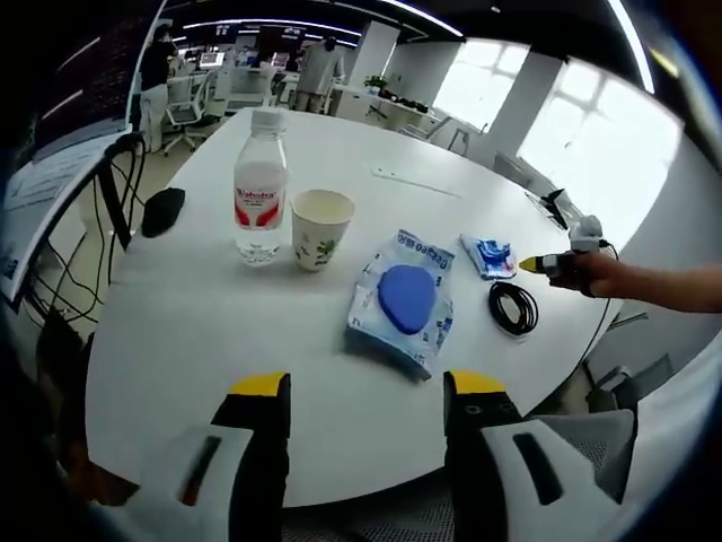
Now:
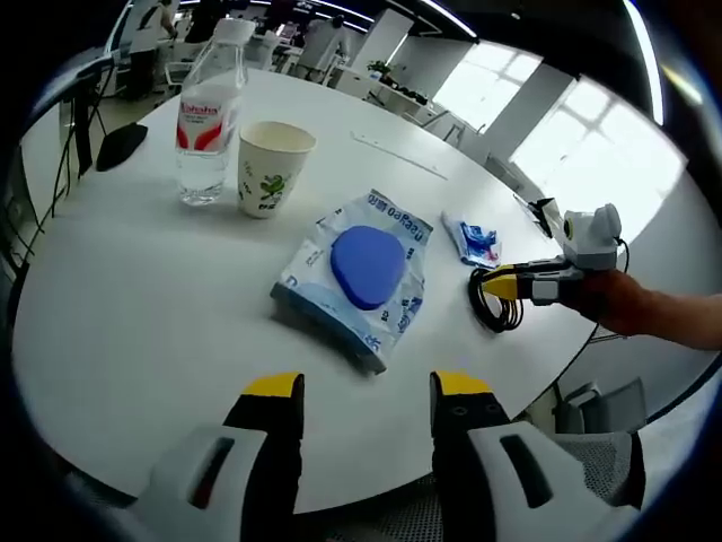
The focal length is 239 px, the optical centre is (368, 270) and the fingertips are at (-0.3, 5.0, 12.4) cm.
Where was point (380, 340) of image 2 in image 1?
[424, 355]
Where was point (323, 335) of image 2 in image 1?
[382, 359]
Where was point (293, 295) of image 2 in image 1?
[361, 333]
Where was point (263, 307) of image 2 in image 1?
[334, 344]
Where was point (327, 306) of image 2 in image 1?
[384, 337]
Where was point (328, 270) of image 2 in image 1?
[379, 308]
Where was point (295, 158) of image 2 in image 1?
[343, 226]
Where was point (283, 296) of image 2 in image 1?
[353, 335]
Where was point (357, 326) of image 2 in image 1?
[407, 348]
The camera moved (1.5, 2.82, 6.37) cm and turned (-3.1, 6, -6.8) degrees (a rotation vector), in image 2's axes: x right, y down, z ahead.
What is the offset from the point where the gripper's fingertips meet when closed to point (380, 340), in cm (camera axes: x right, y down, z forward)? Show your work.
In image 1: (424, 355)
Lens distortion: small
Without the rotation = (424, 355) rotated by (3.1, -6, 6.8) degrees = (388, 344)
Shift in x = 388 − 380 = 8 px, too small to triangulate
Depth by eye ≈ 19.0 cm
Right of the camera = (x − centre x) × depth ÷ focal length = (380 − 368) × 19.0 ÷ 239 = 1.0 cm
Down from the camera = (y − centre y) × depth ÷ focal length = (340 − 270) × 19.0 ÷ 239 = 5.6 cm
From the fingertips = (right, down, depth) − fingertips = (1.0, 5.6, 19.0) − (-0.3, 5.0, 12.4) = (1.3, 0.6, 6.6) cm
If I closed now, would that point be between the fingertips? no
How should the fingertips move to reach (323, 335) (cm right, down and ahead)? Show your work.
In image 1: (382, 359)
Lens distortion: too large to triangulate
Depth by eye ≈ 18.1 cm
Right of the camera ≈ -3.6 cm
Down from the camera ≈ 5.2 cm
From the fingertips = (right, down, depth) − fingertips = (-3.6, 5.2, 18.1) − (-0.3, 5.0, 12.4) = (-3.3, 0.2, 5.7) cm
If I closed now, would that point be between the fingertips? no
